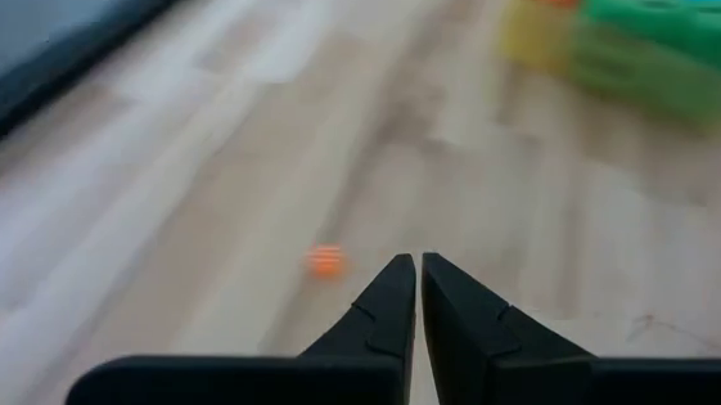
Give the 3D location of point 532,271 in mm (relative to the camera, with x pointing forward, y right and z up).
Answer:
(285, 121, -49)

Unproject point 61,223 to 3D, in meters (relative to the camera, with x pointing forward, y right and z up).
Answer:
(0.271, -0.189, -0.013)

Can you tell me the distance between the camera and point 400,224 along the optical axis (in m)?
0.30

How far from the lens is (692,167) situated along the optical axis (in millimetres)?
359

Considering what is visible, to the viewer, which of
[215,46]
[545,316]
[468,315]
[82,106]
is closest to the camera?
[468,315]

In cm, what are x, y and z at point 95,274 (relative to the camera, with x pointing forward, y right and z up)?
(25.5, -15.7, -4.3)

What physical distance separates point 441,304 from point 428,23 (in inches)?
16.34

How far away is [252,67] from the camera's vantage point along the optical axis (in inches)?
14.54

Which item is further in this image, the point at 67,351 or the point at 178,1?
the point at 178,1

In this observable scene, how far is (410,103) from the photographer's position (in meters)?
0.36

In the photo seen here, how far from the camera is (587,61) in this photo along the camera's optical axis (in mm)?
375

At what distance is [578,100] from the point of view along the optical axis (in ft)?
1.29

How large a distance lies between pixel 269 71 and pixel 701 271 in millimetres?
383

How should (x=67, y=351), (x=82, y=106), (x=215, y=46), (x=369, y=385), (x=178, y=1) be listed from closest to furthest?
(x=369, y=385), (x=67, y=351), (x=82, y=106), (x=215, y=46), (x=178, y=1)

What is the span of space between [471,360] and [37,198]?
0.31 meters

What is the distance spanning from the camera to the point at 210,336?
9.54 inches

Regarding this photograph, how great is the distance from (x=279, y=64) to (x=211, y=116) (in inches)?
3.24

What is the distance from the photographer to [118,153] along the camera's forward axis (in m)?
0.30

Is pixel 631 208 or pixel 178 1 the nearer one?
pixel 631 208

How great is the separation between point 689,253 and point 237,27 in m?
0.43

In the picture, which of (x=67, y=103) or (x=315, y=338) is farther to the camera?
(x=67, y=103)

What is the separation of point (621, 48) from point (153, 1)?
16.61 inches

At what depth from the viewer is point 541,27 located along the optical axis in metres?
0.38
